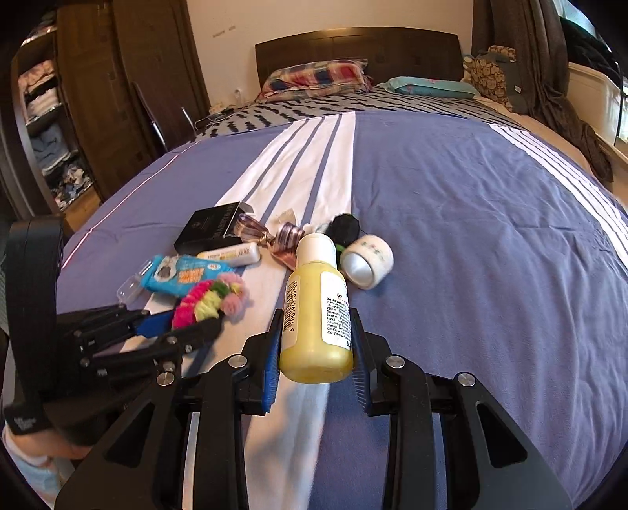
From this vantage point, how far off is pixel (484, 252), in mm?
Approximately 180 millimetres.
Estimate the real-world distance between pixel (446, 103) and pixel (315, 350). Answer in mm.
About 1264 millimetres.
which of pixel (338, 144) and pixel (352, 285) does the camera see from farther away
Pixel (338, 144), I'd say.
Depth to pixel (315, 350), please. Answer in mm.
It's 86 millimetres away.
